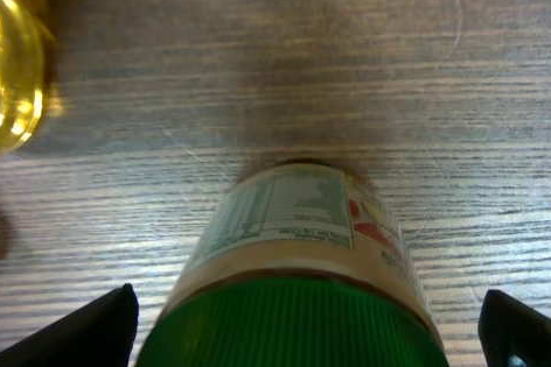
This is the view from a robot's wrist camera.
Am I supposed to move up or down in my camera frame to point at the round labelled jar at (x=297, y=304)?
It has to go up to point at the round labelled jar at (x=297, y=304).

